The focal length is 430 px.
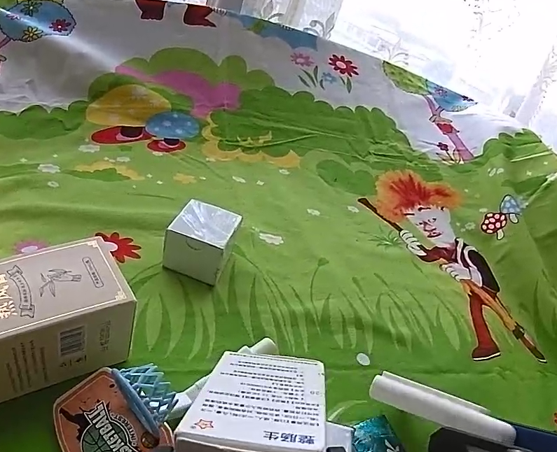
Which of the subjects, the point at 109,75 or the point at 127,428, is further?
the point at 109,75

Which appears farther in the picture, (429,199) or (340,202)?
(429,199)

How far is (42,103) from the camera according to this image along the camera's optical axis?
1.317ft

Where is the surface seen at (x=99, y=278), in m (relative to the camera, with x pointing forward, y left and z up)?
(0.196, 0.086, -0.023)

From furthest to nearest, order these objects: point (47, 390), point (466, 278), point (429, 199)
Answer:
point (429, 199) → point (466, 278) → point (47, 390)

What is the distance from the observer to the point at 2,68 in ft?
1.295

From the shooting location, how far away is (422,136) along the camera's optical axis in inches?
22.52

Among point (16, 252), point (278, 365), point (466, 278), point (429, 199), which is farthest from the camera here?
point (429, 199)

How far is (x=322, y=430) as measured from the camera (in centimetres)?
10.3

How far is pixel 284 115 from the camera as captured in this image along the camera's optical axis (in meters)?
0.511

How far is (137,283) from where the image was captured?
270 mm

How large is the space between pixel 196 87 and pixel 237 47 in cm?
8.7

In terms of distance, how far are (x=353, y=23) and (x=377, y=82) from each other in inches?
3.91

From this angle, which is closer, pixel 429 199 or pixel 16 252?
pixel 16 252

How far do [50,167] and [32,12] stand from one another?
0.251 metres

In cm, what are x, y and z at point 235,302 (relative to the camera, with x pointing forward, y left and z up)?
(28.2, 2.9, -5.1)

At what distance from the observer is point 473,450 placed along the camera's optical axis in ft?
0.516

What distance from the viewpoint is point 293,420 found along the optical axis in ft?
0.353

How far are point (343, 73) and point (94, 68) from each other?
32.1 cm

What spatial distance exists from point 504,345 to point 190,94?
0.421 metres

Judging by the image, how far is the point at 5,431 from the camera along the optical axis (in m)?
0.161

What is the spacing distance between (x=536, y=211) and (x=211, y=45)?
1.442 feet

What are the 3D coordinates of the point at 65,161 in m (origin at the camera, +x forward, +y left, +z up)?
(0.367, 0.193, 0.070)
